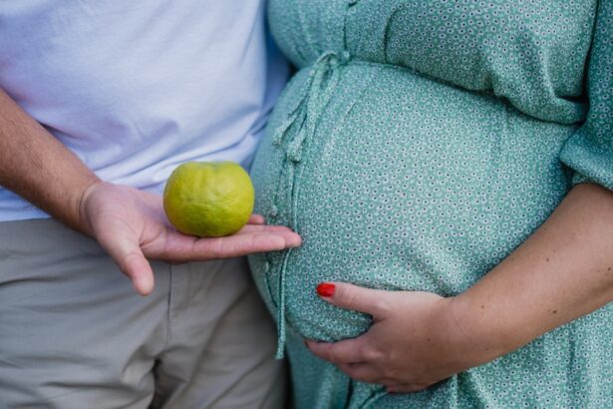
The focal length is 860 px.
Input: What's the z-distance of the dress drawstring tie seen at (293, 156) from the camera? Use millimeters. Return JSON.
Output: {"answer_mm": 742}
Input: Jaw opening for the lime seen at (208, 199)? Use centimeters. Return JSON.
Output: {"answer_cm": 7.5}
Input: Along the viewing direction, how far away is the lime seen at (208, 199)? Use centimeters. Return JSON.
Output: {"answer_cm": 70.7}
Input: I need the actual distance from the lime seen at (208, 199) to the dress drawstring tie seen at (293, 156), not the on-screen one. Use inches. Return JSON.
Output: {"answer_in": 3.4}
